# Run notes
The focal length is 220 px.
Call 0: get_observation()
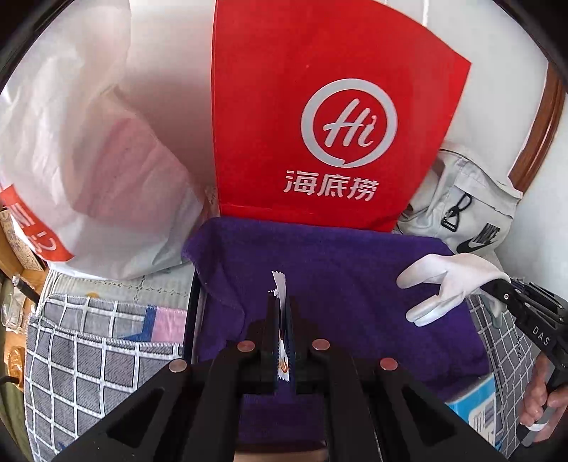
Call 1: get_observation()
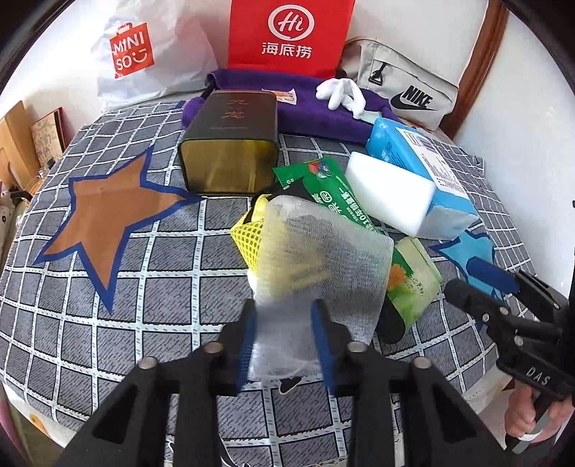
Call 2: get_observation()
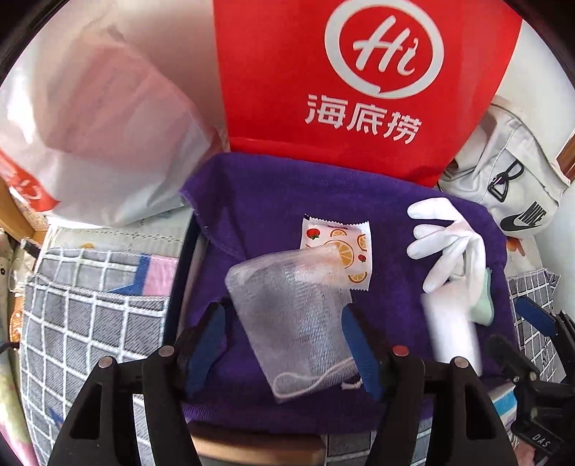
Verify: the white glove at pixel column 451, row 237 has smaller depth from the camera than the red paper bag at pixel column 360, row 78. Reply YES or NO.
NO
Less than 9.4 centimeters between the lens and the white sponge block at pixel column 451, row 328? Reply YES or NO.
NO
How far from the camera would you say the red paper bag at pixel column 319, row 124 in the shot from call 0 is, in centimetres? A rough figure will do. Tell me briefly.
Roughly 15 centimeters.
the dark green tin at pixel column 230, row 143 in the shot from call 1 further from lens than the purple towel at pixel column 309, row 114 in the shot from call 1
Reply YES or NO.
NO
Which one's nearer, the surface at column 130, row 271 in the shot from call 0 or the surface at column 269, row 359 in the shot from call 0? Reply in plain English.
The surface at column 269, row 359 in the shot from call 0, by the look of it.
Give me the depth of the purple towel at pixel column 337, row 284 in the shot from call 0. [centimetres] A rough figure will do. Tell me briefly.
Looks like 23 centimeters.
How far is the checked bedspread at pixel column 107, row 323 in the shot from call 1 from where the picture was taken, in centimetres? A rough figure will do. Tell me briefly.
The depth is 12 centimeters.
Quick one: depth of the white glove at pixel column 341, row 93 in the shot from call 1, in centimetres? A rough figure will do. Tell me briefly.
It's 31 centimeters away.
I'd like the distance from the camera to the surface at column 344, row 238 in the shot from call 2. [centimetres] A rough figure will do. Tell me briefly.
19 centimeters.
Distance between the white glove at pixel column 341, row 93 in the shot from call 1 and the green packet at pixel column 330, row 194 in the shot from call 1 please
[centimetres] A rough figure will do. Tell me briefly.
Around 28 centimeters.
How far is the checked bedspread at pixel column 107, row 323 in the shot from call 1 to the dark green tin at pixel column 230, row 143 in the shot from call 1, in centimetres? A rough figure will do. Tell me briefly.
About 16 centimeters, straight-line.
